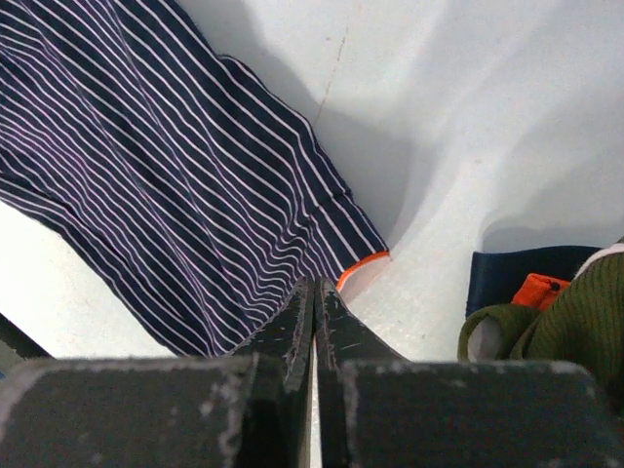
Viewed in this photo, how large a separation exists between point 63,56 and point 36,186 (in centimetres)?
9.5

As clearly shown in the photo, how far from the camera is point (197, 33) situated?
180 mm

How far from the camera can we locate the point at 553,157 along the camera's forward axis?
0.496 ft

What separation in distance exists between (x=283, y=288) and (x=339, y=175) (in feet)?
0.22

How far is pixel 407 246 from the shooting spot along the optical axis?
0.19 meters

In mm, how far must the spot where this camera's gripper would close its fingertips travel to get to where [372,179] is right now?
59

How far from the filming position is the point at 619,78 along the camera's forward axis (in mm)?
134

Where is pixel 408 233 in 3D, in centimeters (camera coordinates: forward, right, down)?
(18.6, 4.3, 0.0)

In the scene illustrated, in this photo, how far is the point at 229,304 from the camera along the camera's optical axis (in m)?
0.24

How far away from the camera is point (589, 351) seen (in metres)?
0.14

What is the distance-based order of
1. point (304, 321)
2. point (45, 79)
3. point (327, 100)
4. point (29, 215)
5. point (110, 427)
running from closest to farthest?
point (110, 427)
point (304, 321)
point (327, 100)
point (45, 79)
point (29, 215)

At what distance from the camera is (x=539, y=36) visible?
138 mm

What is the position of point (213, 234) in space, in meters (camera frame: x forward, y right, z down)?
(0.219, -0.051, 0.000)

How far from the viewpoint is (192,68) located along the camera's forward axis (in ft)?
0.60

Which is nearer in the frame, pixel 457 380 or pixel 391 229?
pixel 457 380

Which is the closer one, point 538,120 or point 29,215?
point 538,120

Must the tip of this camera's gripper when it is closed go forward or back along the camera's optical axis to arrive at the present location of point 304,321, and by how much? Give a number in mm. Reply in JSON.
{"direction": "back", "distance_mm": 50}

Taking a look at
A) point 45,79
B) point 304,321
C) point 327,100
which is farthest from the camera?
point 45,79

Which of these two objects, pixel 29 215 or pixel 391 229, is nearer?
pixel 391 229

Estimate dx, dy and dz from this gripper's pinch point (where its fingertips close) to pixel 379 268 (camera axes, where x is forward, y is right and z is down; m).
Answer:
(0.049, 0.031, -0.001)

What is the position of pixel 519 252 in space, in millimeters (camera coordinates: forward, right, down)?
(164, 82, 7)

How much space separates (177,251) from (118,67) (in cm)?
10.0

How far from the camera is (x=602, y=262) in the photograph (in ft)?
0.42

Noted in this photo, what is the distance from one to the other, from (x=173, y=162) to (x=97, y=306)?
0.16 meters

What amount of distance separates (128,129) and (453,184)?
164mm

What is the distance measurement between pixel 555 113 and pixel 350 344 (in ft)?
0.39

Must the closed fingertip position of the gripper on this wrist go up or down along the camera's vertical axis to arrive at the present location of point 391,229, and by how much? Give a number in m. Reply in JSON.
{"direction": "up", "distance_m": 0.020}
